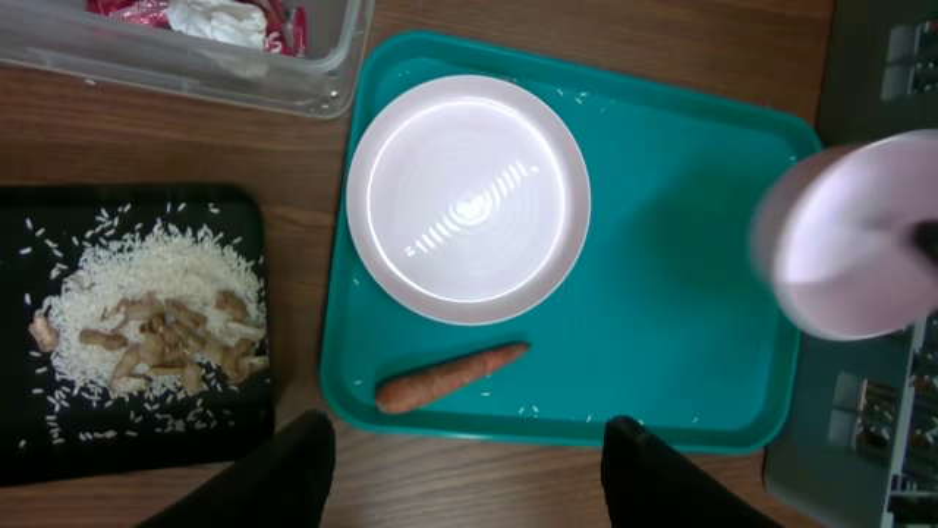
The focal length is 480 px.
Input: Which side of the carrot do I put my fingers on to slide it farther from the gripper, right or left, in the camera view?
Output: right
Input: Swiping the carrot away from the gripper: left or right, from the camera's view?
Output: left
